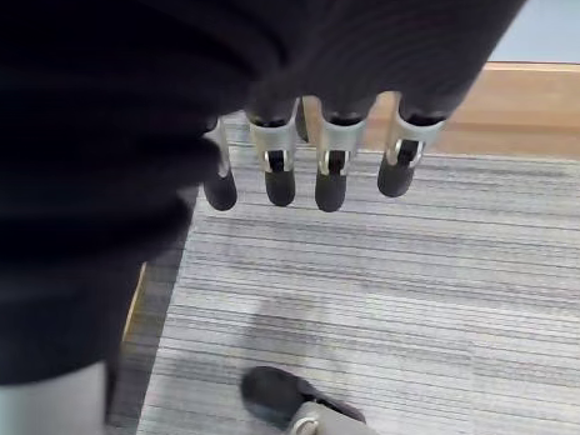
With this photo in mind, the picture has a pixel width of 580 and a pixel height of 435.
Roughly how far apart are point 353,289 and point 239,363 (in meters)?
0.216

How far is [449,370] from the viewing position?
58.9cm

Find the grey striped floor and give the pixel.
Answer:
[498,295]

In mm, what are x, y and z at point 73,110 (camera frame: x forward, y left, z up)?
(65, 35, 17)

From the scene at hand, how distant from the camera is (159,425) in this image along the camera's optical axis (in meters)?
0.565

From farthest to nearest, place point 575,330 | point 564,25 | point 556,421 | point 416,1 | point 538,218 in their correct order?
1. point 538,218
2. point 575,330
3. point 556,421
4. point 564,25
5. point 416,1

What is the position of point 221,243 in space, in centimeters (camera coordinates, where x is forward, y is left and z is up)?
(68.3, 11.9, -4.5)

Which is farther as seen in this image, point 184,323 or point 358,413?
point 184,323

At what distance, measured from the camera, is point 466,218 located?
0.688 metres

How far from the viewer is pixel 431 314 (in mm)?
624

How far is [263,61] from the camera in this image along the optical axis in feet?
0.204

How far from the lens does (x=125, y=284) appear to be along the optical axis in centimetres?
8.5

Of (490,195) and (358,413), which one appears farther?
(490,195)

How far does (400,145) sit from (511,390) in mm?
563

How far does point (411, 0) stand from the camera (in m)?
0.063

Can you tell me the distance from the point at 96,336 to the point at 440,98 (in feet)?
0.321

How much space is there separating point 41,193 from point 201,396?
0.577m

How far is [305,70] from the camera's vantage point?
7.6 centimetres
